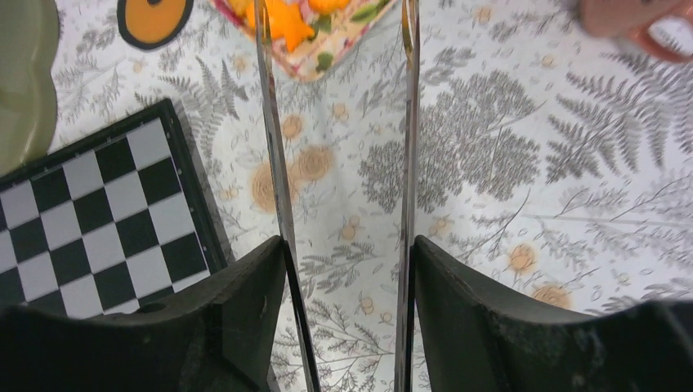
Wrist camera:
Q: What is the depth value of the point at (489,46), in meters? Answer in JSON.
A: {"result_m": 0.29}
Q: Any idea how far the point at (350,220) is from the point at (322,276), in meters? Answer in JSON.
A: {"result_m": 0.05}
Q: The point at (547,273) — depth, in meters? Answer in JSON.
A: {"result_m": 0.27}
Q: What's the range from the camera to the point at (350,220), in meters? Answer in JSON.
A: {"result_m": 0.30}
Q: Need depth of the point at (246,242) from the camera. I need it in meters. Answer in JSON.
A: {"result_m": 0.31}
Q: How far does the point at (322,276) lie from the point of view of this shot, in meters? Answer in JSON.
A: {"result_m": 0.30}
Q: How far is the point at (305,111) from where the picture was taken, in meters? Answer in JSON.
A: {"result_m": 0.31}
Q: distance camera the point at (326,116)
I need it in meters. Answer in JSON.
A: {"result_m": 0.31}
